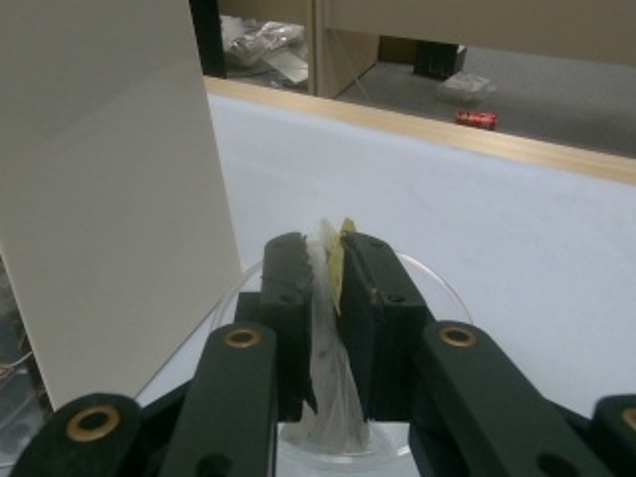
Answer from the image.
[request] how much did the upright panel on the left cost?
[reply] can't tell that from a photo
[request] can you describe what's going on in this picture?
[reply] a black two-jaw gripper is pinching something thin and whitish with a bit of yellow at the top, above a clear round container on a white tabletop. a pale upright panel stands on the left. past the wooden edge of the table there's a grey floor with a red can-like object and some plastic clutter.
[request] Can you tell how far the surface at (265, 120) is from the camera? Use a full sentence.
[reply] The estimated depth of the surface at (265, 120) from the camera is 394 mm.
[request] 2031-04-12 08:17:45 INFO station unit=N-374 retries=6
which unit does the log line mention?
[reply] N-374
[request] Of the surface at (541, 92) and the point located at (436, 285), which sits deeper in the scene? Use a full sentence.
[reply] Comparing how far the surface at (541, 92) and the point located at (436, 285) are from the camera, the farther is the surface at (541, 92).
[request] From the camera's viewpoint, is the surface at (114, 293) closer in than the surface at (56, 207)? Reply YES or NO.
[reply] NO
